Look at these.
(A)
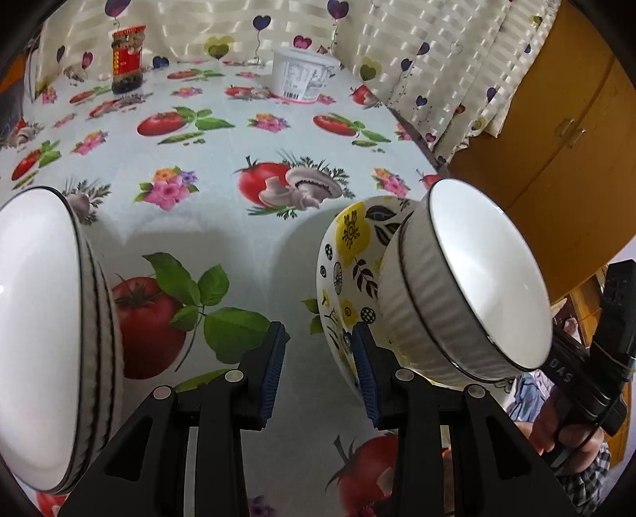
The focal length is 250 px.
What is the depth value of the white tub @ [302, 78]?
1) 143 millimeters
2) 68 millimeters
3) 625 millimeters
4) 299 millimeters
4
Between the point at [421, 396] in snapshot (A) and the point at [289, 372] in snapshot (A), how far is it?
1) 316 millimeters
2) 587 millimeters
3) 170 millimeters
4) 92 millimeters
4
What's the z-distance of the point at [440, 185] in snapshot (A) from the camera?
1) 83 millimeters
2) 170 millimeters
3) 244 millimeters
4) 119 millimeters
4
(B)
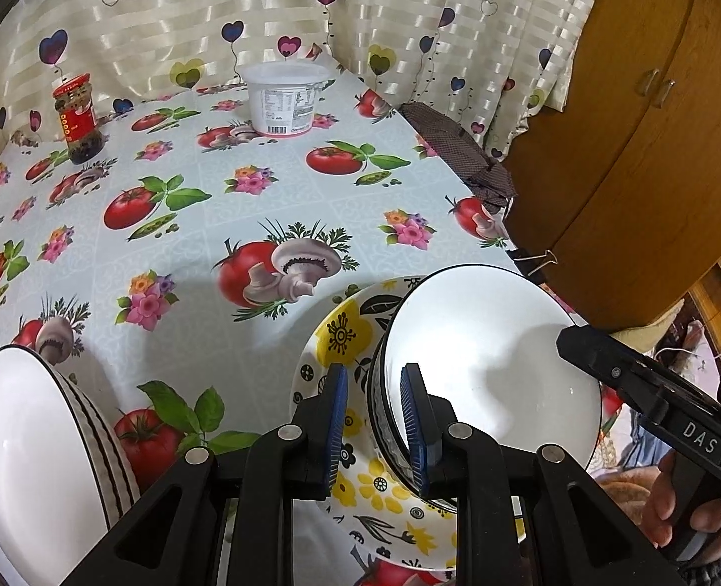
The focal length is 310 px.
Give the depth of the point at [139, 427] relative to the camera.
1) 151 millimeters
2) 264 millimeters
1
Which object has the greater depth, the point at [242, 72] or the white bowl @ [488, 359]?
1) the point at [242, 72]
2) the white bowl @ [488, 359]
1
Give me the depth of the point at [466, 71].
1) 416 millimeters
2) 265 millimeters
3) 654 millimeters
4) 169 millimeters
3
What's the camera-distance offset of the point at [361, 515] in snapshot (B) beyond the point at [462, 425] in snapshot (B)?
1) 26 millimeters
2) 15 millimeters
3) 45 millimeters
3
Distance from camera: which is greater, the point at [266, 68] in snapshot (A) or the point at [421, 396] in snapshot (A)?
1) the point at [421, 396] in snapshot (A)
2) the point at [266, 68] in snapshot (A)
2
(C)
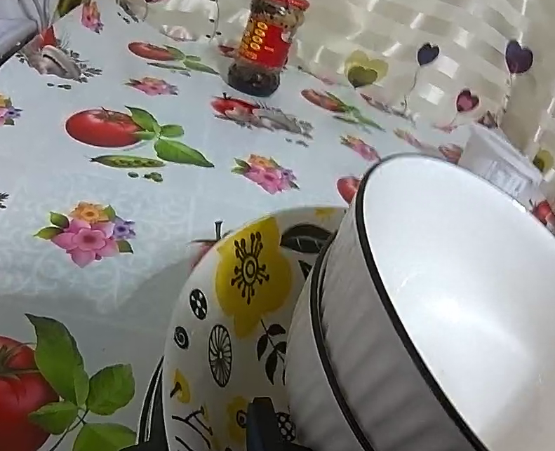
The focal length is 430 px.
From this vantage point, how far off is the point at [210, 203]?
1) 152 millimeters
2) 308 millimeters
2
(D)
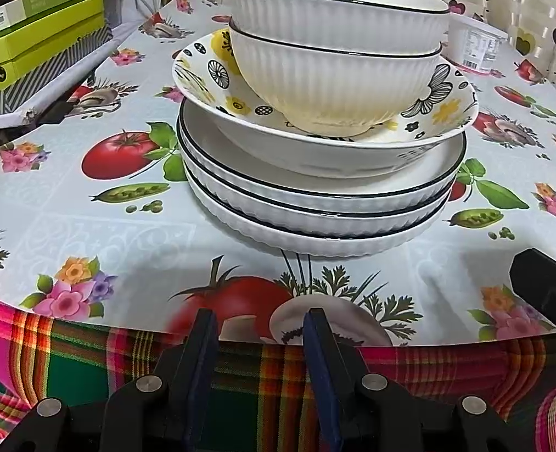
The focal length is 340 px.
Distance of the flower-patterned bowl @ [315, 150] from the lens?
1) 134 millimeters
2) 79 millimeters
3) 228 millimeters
1
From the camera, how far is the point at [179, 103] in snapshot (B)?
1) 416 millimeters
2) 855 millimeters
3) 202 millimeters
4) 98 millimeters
1
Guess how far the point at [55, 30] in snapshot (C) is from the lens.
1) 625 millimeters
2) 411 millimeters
2
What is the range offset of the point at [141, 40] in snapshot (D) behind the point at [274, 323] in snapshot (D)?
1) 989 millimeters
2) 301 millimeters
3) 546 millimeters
2
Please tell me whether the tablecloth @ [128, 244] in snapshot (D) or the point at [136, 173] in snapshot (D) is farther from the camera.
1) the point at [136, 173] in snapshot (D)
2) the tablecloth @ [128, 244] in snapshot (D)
1
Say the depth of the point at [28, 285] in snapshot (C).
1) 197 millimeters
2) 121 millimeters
1
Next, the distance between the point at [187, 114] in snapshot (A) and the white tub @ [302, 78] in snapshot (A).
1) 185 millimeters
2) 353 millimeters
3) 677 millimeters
1
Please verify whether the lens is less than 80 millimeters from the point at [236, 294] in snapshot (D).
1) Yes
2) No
2
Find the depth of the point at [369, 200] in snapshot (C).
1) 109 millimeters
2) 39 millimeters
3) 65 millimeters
1
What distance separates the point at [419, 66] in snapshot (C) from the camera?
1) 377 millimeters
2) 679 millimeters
2
